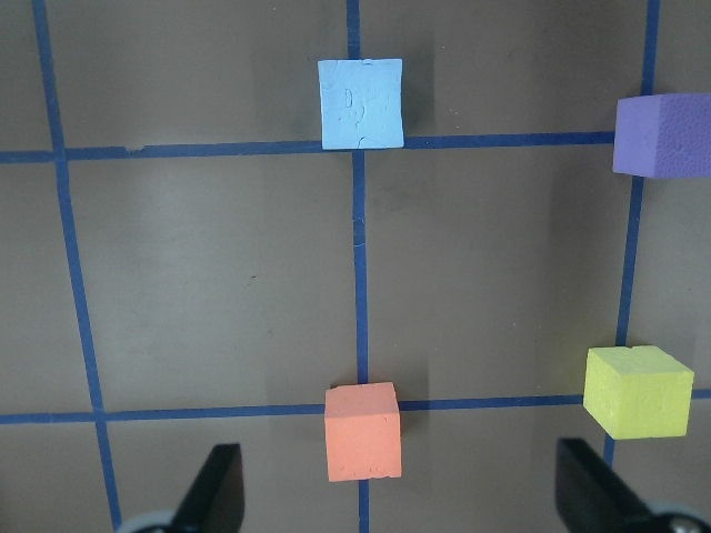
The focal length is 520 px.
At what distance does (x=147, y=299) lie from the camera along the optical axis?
0.45 meters

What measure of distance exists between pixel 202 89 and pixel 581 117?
1.004ft

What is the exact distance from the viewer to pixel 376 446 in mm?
423

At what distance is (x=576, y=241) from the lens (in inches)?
17.55

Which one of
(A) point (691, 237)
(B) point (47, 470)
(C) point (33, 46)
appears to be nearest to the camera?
(C) point (33, 46)

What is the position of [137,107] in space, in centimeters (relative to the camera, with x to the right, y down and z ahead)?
(-17.6, -12.7, 41.2)

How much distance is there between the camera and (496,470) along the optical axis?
1.634ft

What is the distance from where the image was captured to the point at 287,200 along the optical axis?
17.03 inches

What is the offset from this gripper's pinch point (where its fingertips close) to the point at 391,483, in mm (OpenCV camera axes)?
(21, 152, 339)

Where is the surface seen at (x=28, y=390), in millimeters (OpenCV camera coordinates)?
(-300, 113, 469)

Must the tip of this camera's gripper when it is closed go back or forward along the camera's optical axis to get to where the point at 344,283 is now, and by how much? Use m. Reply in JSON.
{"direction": "forward", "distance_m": 0.291}

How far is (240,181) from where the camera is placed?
16.84 inches

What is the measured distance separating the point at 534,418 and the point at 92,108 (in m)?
0.47

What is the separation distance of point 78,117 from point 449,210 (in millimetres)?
311

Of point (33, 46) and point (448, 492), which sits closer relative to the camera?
point (33, 46)

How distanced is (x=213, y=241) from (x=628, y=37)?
14.72 inches

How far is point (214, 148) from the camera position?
0.42 metres

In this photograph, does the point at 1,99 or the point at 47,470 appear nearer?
the point at 1,99

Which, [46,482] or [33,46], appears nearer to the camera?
[33,46]

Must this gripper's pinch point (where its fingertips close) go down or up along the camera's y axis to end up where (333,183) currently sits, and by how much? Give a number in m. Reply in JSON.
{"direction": "up", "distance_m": 0.127}

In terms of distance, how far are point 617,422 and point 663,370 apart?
57 millimetres

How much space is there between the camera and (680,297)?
459 mm

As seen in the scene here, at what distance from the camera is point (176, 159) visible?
42.2 cm

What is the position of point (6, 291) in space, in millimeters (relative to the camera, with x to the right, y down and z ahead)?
(-305, 22, 446)

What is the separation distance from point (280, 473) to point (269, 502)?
34 millimetres

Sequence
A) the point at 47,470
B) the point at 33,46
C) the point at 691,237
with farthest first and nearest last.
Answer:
the point at 47,470 > the point at 691,237 > the point at 33,46

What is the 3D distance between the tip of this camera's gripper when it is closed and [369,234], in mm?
293
